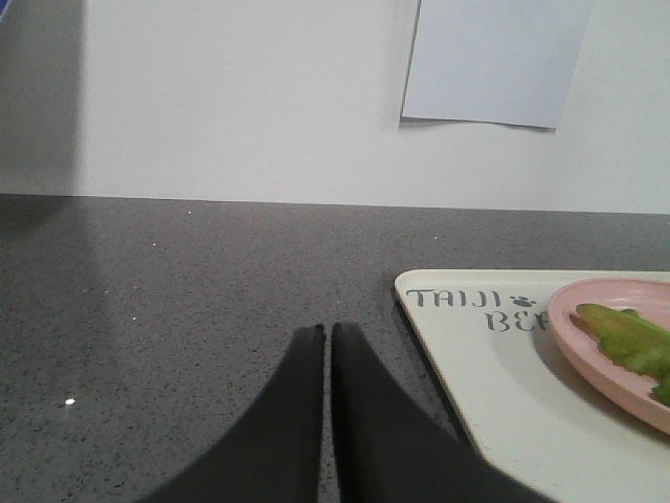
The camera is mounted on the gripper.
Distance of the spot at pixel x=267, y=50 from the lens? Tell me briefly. Roughly 24.2 inches.
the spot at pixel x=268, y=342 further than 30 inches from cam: nope
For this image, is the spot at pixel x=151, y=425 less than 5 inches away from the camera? nope
